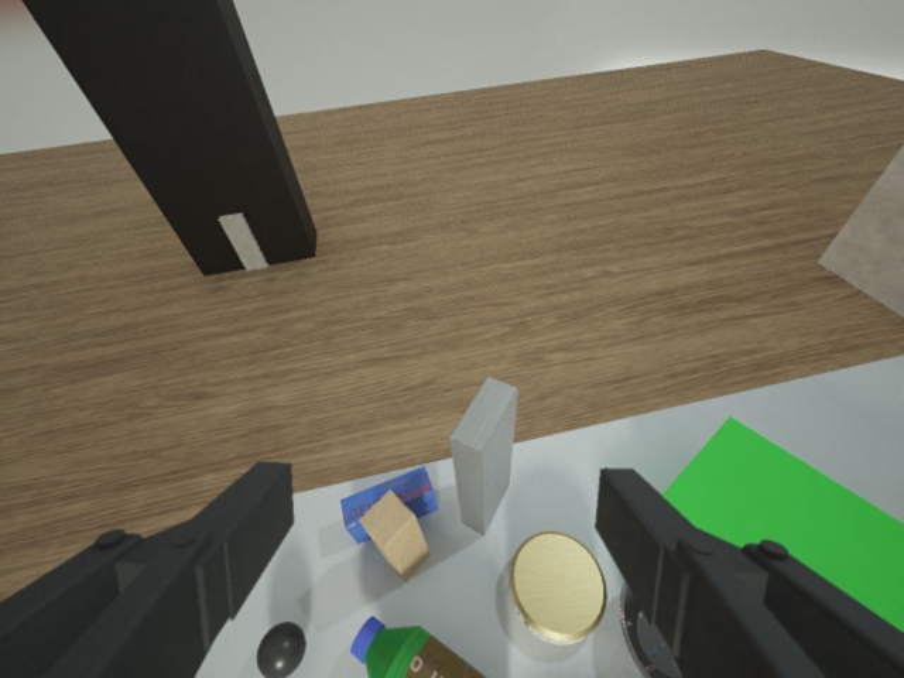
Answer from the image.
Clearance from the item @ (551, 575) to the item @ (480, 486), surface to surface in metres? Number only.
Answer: 0.036
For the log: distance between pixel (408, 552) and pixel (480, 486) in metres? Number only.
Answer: 0.099
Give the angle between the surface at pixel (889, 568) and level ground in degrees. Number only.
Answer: 0
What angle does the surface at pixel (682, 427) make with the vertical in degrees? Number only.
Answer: 90
